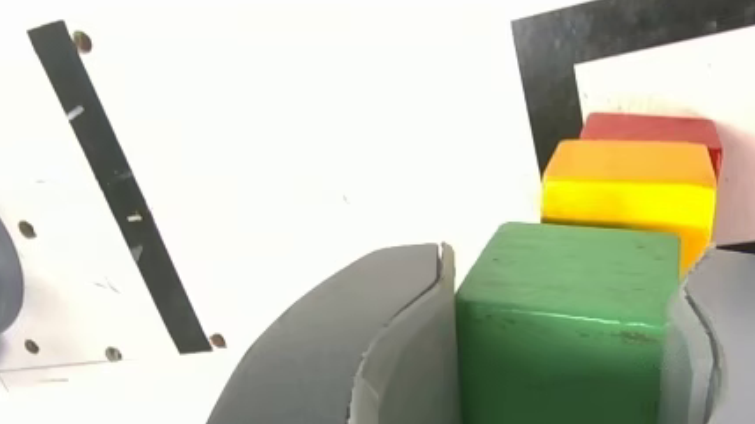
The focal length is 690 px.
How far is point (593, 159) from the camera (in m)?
0.18
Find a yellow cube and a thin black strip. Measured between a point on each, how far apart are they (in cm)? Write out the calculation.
Yellow cube: at (657, 185), depth ≈ 15.9 cm
Thin black strip: at (58, 53), depth ≈ 27.3 cm
Difference across the image ≈ 22.0 cm
Depth difference = 27.3 - 15.9 = 11.4 cm
Straight-line distance = √(difference across the image² + depth difference²) = √(22.0² + 11.4²) = 24.8 cm
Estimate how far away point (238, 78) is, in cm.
25.8
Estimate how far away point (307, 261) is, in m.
0.29
